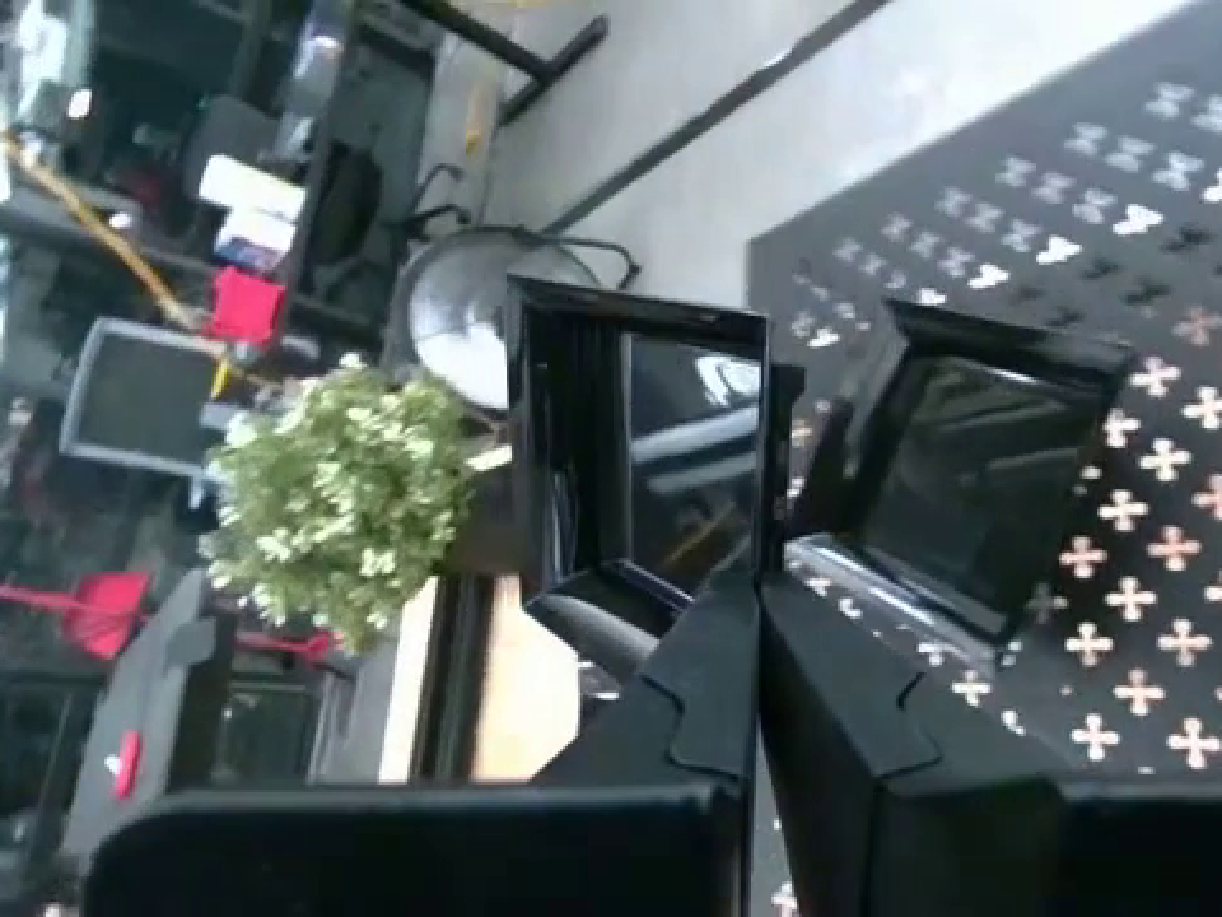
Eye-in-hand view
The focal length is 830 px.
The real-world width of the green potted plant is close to 15.7 cm.
